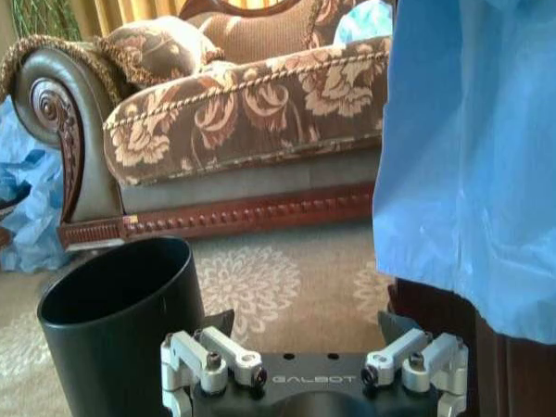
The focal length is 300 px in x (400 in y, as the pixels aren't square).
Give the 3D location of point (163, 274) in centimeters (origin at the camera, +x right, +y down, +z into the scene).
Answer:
(-21.9, 9.5, 57.9)

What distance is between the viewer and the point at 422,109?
26.1cm

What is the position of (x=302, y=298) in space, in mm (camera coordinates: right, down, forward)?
(68, 186, 818)

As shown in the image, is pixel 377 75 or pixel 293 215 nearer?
pixel 377 75

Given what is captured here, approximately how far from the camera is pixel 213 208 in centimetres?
103.5

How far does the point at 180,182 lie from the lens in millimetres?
1021

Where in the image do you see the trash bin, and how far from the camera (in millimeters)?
[119, 344], 381 millimeters

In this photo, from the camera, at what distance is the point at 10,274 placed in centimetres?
127.5

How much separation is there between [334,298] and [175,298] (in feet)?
1.577

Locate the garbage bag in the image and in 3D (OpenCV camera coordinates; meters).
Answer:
(489, 157), at (0.168, -0.030, 0.232)

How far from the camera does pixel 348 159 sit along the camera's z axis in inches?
36.83

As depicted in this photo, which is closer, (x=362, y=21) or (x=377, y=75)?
(x=377, y=75)

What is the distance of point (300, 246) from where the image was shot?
3.477ft

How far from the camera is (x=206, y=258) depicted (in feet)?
3.652

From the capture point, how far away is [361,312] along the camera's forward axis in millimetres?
728

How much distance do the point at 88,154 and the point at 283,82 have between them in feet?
2.273

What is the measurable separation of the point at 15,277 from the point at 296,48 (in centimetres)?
149.7

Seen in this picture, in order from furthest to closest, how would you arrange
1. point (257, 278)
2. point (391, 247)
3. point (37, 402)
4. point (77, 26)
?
point (77, 26) > point (257, 278) > point (37, 402) > point (391, 247)
